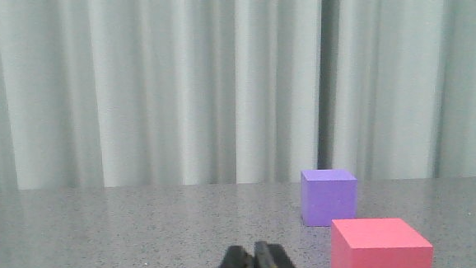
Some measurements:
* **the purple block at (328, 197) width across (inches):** 2.7
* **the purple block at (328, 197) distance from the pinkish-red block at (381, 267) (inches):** 8.0
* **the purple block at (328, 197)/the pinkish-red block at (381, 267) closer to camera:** pinkish-red block
